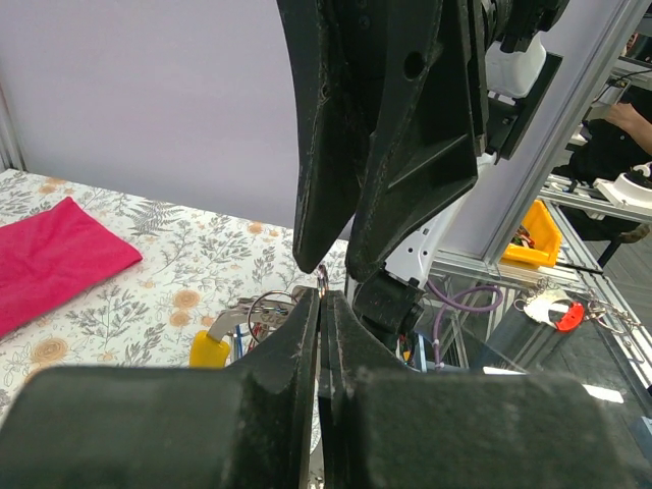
Seen from the camera, the point at (489, 263) lies at a depth of 84.6 centimetres.
The photo places the point at (561, 226) at a depth of 106.7 centimetres.
Seen from the camera, the point at (357, 239) lies at a depth of 14.7 centimetres.
